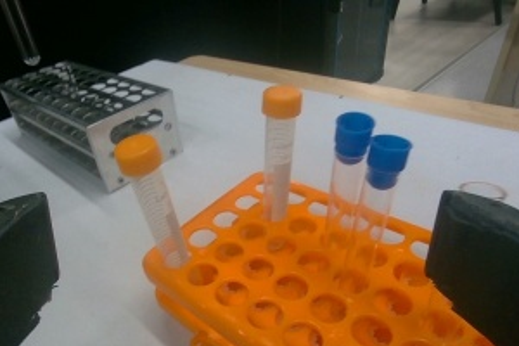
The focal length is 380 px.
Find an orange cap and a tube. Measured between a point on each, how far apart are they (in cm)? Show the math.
Orange cap: pixel (282, 96), depth ≈ 19.6 cm
Tube: pixel (139, 158), depth ≈ 16.9 cm
Offset in the image plane ≈ 7.8 cm
Depth offset = 19.6 - 16.9 = 2.7 cm
Straight-line distance = √(offset in the image plane² + depth offset²) = √(7.8² + 2.7²) = 8.3 cm
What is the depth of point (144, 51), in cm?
106.7
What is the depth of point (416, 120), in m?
0.418
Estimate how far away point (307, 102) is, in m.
0.491
